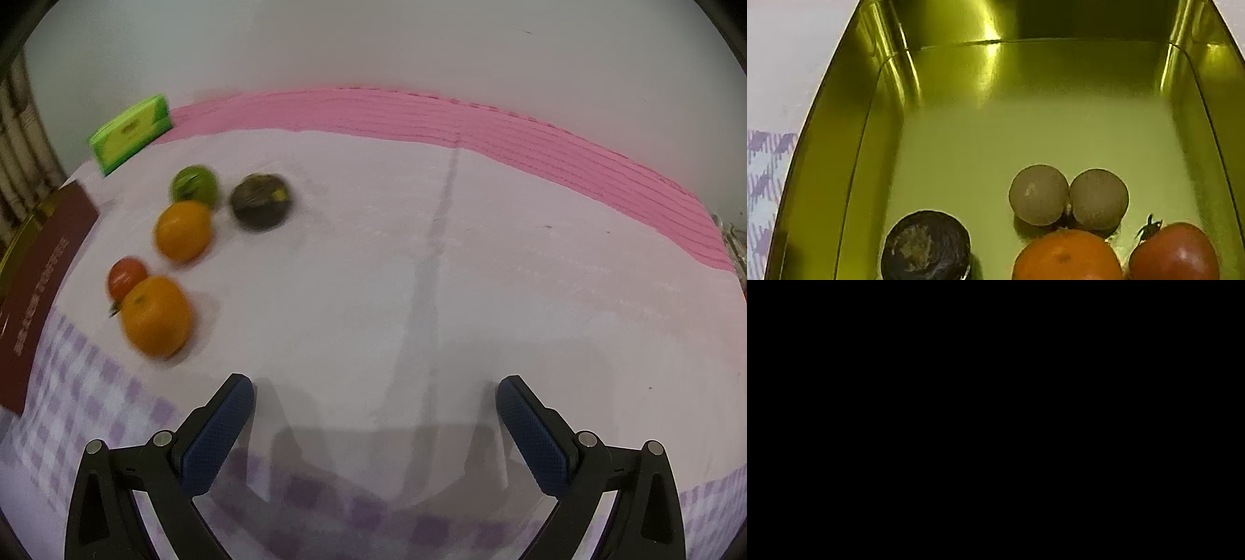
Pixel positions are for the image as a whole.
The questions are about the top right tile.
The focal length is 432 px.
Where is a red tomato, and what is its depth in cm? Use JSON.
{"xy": [1174, 269], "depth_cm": 14.6}
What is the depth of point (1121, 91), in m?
0.215
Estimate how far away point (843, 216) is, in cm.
17.4
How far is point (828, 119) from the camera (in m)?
0.160
